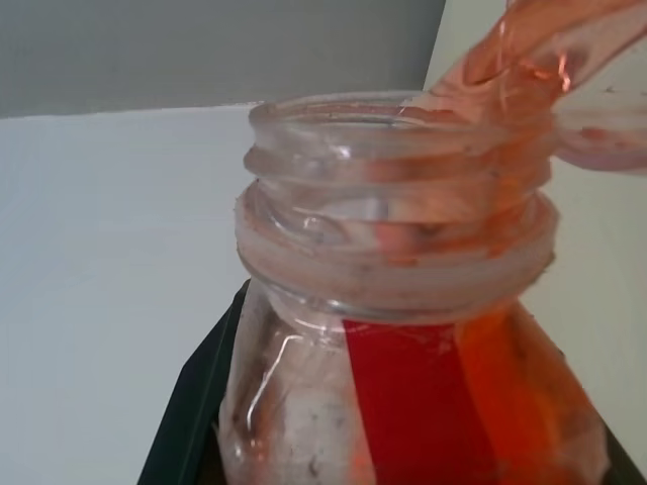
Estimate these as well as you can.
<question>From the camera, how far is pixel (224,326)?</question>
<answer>about 7.7 cm</answer>
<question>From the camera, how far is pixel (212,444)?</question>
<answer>about 6.2 cm</answer>
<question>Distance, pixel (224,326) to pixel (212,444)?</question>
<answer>about 2.2 cm</answer>
